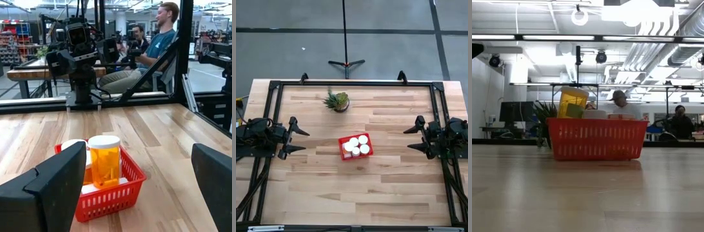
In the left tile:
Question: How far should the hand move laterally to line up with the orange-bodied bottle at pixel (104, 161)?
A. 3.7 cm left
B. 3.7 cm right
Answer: A. 3.7 cm left

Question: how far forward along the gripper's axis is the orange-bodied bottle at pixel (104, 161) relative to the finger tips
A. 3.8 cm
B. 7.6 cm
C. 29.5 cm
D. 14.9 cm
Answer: D. 14.9 cm

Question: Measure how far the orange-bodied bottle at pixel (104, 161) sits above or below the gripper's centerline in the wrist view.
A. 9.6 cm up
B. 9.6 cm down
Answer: B. 9.6 cm down

